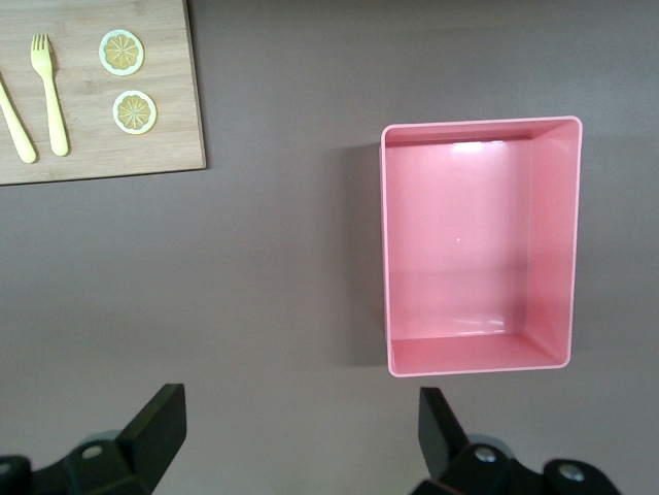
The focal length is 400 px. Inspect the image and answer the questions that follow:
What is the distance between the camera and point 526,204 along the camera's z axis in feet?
1.91

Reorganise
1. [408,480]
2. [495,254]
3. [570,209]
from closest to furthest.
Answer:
[570,209] → [495,254] → [408,480]

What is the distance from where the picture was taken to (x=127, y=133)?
1.829 ft

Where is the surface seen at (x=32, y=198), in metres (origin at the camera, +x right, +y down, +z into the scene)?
(-0.443, -0.075, 0.584)

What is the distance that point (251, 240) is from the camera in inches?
23.39

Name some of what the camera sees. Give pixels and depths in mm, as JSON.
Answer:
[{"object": "bin", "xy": [561, 237], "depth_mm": 520}]

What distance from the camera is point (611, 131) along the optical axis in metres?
0.57

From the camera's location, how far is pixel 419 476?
2.162 ft

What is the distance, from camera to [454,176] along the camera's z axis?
0.58 meters

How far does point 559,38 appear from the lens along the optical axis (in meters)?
0.55

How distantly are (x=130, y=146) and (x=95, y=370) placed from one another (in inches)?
14.02

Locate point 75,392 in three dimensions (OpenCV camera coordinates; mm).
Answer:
(-412, 230, 634)

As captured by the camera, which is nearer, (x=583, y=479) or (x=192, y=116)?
(x=583, y=479)

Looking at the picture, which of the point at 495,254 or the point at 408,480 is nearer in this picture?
the point at 495,254

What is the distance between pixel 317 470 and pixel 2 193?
0.65 meters

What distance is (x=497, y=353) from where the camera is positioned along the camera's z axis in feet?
1.84

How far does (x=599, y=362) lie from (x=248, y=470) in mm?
594

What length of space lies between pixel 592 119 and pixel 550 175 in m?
0.12
